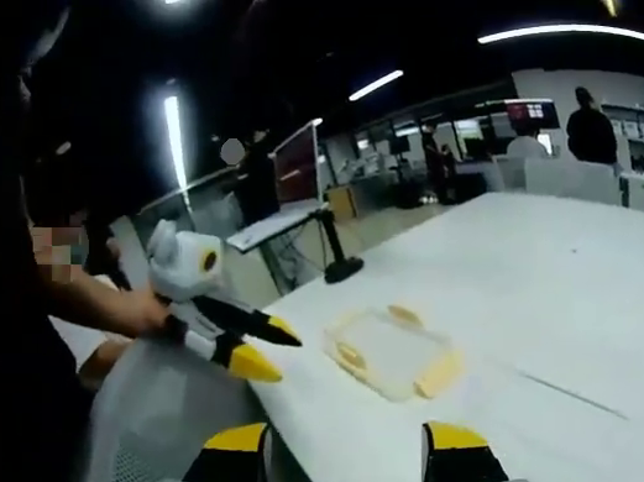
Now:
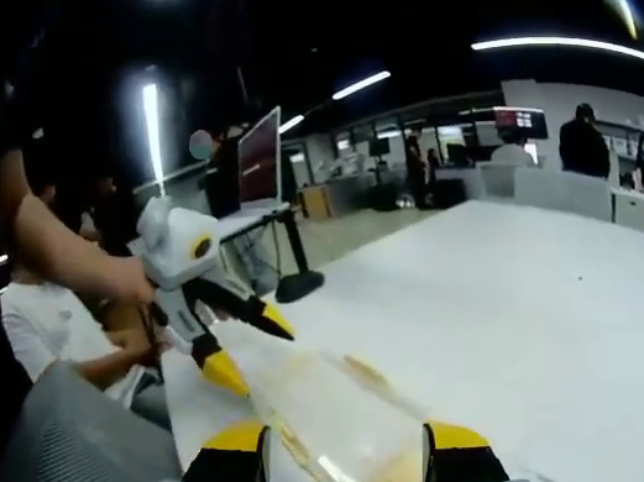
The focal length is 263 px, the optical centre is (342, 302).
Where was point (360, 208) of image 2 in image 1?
[384, 206]
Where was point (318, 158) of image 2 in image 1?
[340, 159]
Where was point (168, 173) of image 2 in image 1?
[192, 181]
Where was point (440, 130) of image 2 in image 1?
[457, 124]
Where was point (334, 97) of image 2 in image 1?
[350, 98]
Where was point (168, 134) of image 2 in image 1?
[191, 143]
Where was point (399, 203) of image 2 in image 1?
[423, 199]
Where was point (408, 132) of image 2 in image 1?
[424, 129]
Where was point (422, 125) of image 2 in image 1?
[437, 120]
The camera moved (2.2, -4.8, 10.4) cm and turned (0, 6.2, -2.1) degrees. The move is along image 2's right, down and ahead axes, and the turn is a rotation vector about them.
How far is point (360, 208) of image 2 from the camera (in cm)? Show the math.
Same point in image 1: (384, 206)
Lens distortion: small
With the camera's turn undone = (384, 206) rotated by (0, -6.2, 2.1) degrees = (359, 208)
Disparity in x = 359 - 360 = -1 px, too small to triangulate
Estimated depth ≈ 468.0 cm
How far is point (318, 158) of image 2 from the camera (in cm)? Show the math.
Same point in image 1: (340, 159)
Lens distortion: too large to triangulate
Estimated depth ≈ 462.9 cm
